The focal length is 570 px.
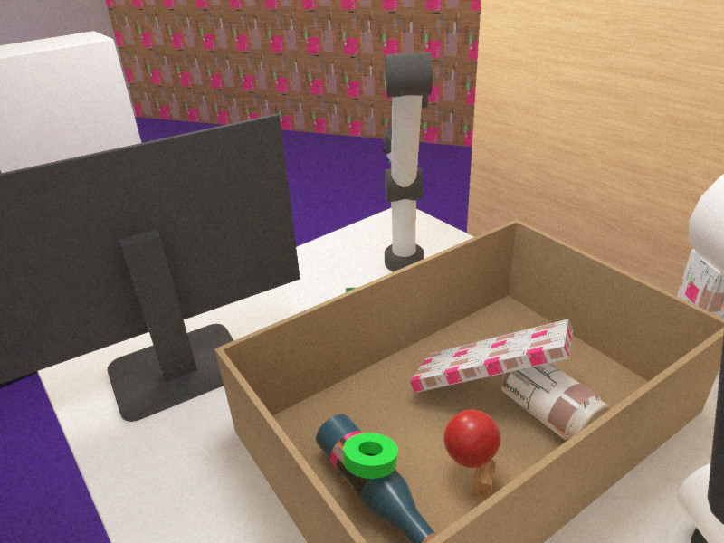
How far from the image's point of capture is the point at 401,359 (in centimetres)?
99.5

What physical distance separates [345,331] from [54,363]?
454mm

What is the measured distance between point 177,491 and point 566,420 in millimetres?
555

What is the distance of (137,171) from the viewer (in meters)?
0.810

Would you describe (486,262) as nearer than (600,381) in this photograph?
No

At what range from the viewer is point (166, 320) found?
36.00 inches

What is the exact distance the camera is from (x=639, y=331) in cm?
90.5

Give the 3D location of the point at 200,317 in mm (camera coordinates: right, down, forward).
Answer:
(-325, 92, 1136)

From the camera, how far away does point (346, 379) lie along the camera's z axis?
3.151ft

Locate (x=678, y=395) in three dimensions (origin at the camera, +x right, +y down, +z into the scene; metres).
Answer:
(0.427, 0.168, 0.763)

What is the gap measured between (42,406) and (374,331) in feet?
4.584

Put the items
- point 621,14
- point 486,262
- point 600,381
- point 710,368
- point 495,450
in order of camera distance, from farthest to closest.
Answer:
point 621,14
point 486,262
point 600,381
point 710,368
point 495,450

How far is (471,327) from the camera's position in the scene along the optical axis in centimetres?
106.1

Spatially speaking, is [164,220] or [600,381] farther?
[600,381]

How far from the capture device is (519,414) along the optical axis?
879 mm

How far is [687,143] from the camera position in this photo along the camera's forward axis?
3.757ft

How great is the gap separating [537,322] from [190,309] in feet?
2.067

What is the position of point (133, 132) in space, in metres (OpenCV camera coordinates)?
(-0.703, -0.427, 1.739)

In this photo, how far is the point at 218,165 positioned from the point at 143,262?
7.33 inches

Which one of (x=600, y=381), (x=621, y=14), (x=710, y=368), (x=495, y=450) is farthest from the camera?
(x=621, y=14)

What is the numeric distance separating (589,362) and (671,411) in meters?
0.199

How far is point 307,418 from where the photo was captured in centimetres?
89.2

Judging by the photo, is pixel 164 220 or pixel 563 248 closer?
pixel 164 220
